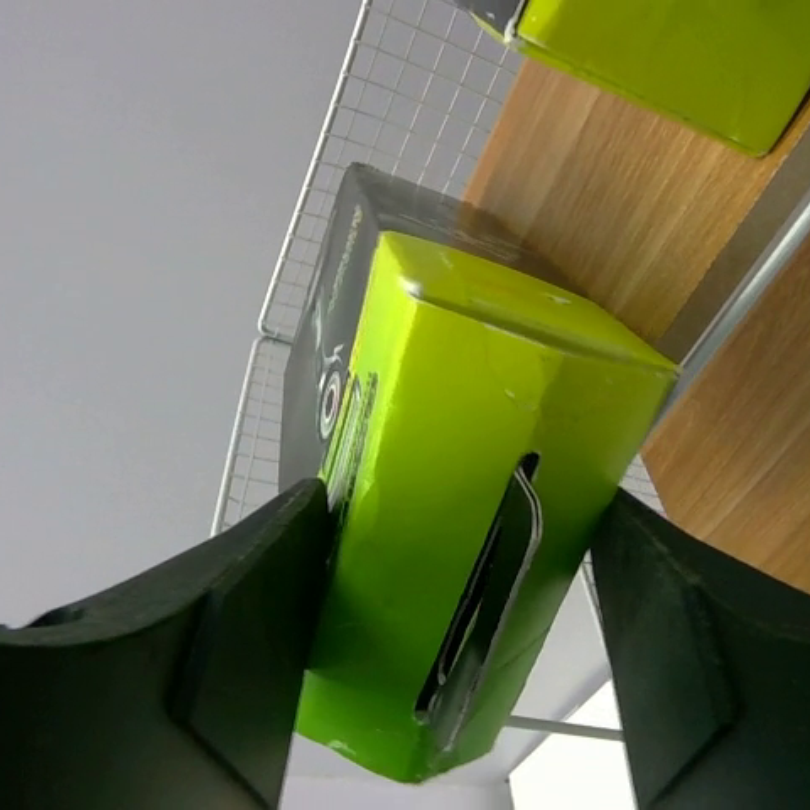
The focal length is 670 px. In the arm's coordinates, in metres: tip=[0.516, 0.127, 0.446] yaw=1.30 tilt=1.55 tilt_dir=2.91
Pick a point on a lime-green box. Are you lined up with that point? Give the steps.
Lime-green box: pixel (728, 66)
Where the gripper would land if lowered straight down: (447, 486)
Gap right in the picture ~ 0.090 m
Gap up in the picture ~ 0.033 m
Picture right, in the arm's axes = (cos(yaw), sin(yaw)) = (cos(1.30), sin(1.30)) = (0.267, 0.964)
Picture up, in the arm's axes = (-sin(yaw), cos(yaw)) = (-0.964, 0.267)
Move = gap right * picture right + gap up * picture up = 0.090 * (0.267, 0.964) + 0.033 * (-0.964, 0.267) = (-0.008, 0.096) m
New position = tip + move = (0.516, 0.127) + (-0.008, 0.096) = (0.508, 0.223) m
Distance to move = sqrt((-0.008)**2 + 0.096**2) = 0.096 m
Lined up (within 0.02 m)? 0.096 >= 0.02, so no
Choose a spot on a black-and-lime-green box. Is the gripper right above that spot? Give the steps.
Black-and-lime-green box: pixel (469, 405)
Where the gripper would land if lowered straight down: (447, 486)
Gap right in the picture ~ 0.044 m
Gap up in the picture ~ -0.012 m (measured parallel to the ground, though from here the point appears above the landing spot)
Picture right, in the arm's axes = (cos(yaw), sin(yaw)) = (cos(1.30), sin(1.30)) = (0.267, 0.964)
Picture up, in the arm's axes = (-sin(yaw), cos(yaw)) = (-0.964, 0.267)
Move = gap right * picture right + gap up * picture up = 0.044 * (0.267, 0.964) + (-0.012) * (-0.964, 0.267) = (0.023, 0.039) m
New position = tip + move = (0.516, 0.127) + (0.023, 0.039) = (0.539, 0.166) m
Distance to move = sqrt(0.023**2 + 0.039**2) = 0.045 m
Lined up (within 0.02 m)? 0.045 >= 0.02, so no
